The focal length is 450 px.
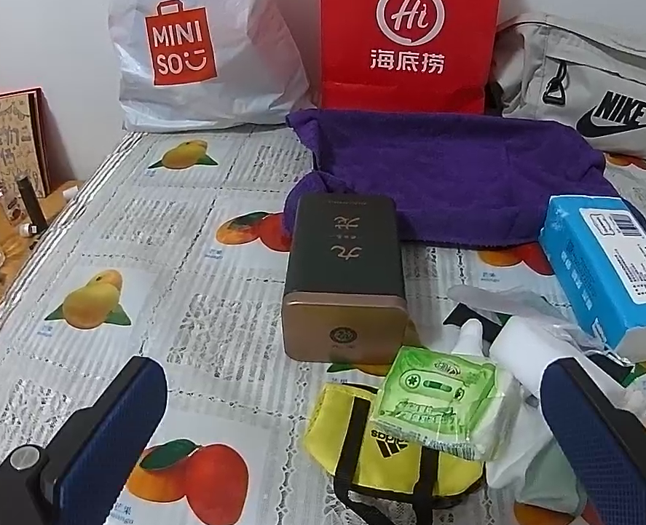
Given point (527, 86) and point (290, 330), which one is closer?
point (290, 330)

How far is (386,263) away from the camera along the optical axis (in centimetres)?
30.1

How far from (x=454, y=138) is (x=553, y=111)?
15.6 centimetres

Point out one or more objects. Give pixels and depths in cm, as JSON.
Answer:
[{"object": "blue tissue pack", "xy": [617, 282], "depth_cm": 28.8}, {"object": "purple towel", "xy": [450, 180], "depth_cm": 48.0}, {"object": "white Miniso bag", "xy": [194, 41], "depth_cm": 45.1}, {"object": "red paper bag", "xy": [410, 20], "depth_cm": 49.1}, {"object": "grey Nike bag", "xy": [603, 85], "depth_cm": 49.3}, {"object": "green wet-wipe pack", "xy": [443, 398], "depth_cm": 23.3}]

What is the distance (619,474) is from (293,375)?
256 mm

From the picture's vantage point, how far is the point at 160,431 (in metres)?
0.268

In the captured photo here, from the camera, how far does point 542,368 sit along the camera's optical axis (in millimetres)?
234

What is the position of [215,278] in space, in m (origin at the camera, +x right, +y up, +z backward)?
(-0.091, -0.014, -0.374)

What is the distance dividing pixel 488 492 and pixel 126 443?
0.761 ft

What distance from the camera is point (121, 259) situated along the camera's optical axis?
1.265 feet

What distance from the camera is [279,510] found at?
23.3 centimetres

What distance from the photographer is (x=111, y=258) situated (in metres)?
0.387

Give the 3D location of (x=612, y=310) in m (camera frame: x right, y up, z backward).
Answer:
(0.211, -0.039, -0.278)

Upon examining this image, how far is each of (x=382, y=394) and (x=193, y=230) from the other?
0.253 m

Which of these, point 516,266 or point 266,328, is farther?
point 516,266

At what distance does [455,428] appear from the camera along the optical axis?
22.1cm

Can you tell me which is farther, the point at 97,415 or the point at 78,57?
the point at 78,57

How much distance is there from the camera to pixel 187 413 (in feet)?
0.916
